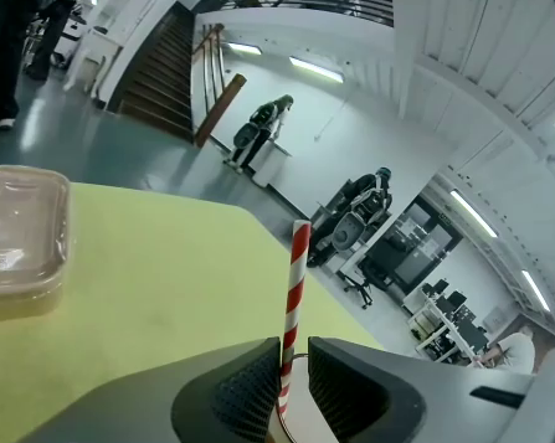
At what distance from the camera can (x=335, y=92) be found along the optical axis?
3130 mm

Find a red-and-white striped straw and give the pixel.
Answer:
(294, 284)

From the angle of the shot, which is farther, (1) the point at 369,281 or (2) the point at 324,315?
(1) the point at 369,281

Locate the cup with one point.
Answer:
(314,436)

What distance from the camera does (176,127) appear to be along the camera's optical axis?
261.0 centimetres

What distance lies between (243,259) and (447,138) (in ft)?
11.773

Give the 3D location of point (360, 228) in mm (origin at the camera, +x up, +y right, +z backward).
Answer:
(-73, 944, -2012)

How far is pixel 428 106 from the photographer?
2025mm

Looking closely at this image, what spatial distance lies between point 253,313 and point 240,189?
89.72 inches

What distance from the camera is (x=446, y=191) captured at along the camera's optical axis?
315.0cm

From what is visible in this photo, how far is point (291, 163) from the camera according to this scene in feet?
11.383

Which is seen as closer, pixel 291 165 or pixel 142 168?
pixel 142 168

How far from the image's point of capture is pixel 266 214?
225.4 cm

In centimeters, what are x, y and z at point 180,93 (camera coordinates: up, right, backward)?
(225.6, -169.9, -284.5)

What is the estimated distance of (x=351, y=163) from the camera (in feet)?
9.739

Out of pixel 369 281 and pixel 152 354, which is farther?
pixel 369 281

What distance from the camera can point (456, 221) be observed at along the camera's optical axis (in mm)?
3304

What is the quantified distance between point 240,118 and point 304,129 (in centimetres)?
164.7

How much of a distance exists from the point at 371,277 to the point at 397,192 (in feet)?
4.597
